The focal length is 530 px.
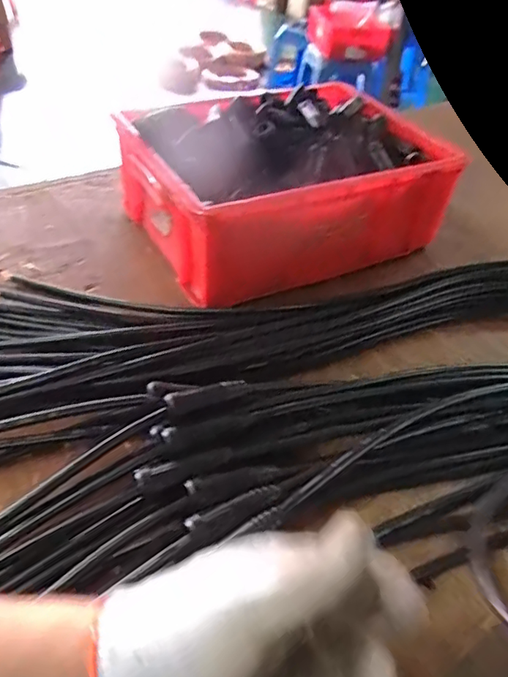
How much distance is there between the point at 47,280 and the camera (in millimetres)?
671

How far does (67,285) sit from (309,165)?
35.2 centimetres

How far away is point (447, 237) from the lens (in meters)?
0.795

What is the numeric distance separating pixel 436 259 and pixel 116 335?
0.498 metres

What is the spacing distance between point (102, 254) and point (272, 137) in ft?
0.898

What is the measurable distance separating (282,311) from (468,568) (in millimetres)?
311

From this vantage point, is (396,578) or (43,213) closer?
(396,578)

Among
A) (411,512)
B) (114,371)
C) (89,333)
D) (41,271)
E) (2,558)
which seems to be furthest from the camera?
(41,271)

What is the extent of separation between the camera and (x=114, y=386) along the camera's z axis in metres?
0.513

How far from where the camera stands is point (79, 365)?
0.519 meters

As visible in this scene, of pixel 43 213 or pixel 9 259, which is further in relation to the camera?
pixel 43 213

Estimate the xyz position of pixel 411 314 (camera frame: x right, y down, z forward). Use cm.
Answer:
(18.4, -2.8, 61.7)

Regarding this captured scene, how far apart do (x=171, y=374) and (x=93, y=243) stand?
300 millimetres

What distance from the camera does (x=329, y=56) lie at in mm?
2605

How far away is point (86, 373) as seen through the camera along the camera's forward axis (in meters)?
0.517

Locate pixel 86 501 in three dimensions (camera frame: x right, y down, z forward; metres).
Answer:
(-0.135, 0.131, 0.427)

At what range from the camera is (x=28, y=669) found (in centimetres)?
25.0

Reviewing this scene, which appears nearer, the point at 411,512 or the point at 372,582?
the point at 372,582

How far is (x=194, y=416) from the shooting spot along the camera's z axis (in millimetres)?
454

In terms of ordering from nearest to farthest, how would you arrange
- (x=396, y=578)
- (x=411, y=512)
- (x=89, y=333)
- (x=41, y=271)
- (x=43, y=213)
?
1. (x=396, y=578)
2. (x=411, y=512)
3. (x=89, y=333)
4. (x=41, y=271)
5. (x=43, y=213)

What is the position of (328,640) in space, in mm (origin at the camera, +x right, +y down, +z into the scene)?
(37, 152, 265)

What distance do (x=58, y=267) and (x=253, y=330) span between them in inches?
11.60

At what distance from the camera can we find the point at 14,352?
554mm
